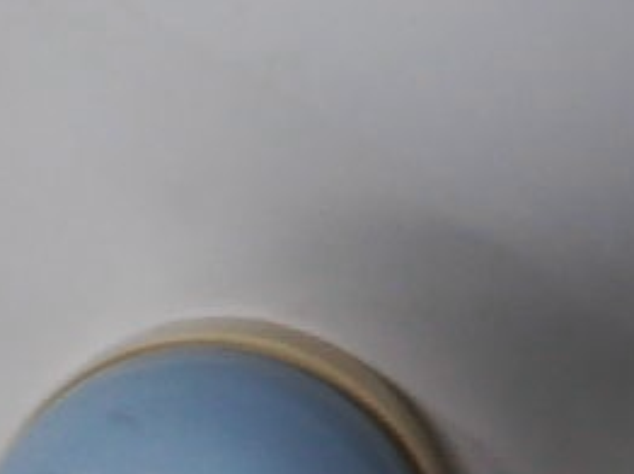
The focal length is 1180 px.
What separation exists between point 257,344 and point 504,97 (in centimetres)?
4.0

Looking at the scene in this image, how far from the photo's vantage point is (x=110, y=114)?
0.14 metres

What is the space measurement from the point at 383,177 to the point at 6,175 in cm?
4.5

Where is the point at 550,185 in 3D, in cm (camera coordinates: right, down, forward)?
(2.7, -0.6, 13.7)

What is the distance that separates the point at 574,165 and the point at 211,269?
43 mm

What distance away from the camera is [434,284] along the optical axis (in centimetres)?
13.8

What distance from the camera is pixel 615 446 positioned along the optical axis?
13.8 centimetres

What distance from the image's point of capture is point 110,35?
0.14 meters

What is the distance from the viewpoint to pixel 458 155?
13.8cm

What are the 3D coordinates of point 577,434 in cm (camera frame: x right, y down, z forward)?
(3.0, 2.3, 13.8)

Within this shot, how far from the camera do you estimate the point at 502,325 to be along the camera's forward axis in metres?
0.14

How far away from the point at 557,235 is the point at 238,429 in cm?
4.4

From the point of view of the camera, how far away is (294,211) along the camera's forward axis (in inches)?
5.47

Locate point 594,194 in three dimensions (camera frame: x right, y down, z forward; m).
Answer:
(0.031, -0.005, 0.137)

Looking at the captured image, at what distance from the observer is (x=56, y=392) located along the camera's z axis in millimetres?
142

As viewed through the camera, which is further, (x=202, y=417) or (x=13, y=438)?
(x=13, y=438)

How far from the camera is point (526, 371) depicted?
0.14 meters
